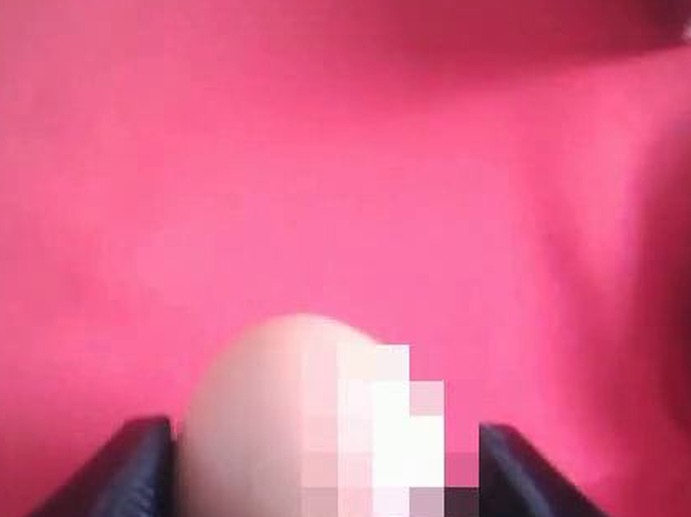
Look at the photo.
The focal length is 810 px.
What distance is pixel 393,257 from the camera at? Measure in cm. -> 16.4 centimetres
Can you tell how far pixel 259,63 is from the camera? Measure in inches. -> 6.4 inches
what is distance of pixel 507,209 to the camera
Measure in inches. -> 6.8 inches
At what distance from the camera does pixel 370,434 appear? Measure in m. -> 0.099 metres
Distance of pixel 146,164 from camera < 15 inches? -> Yep
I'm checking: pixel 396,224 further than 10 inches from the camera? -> Nope
